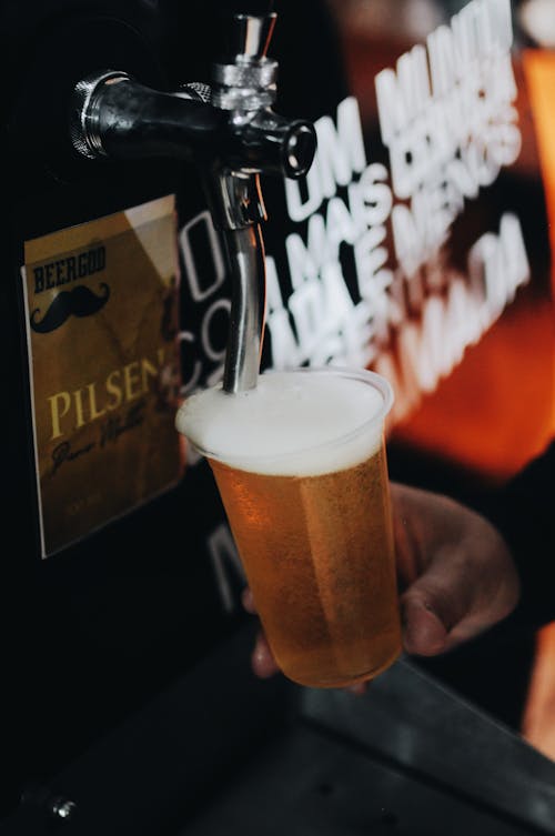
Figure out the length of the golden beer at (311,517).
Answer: The longest measurement of the golden beer at (311,517) is around 5.6 inches.
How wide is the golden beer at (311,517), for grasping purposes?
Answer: For the golden beer at (311,517), the width is 2.8 inches.
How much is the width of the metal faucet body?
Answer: From the image, the width of the metal faucet body is estimated at 3.6 inches.
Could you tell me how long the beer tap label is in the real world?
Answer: In real life, the beer tap label is about 5.8 inches long.
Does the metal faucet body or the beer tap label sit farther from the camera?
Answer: In terms of distance to the camera, between the metal faucet body and the beer tap label the larger belongs to the beer tap label.
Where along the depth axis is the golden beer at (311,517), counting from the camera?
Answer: From where the picture was taken, the golden beer at (311,517) is about 26.6 inches away.
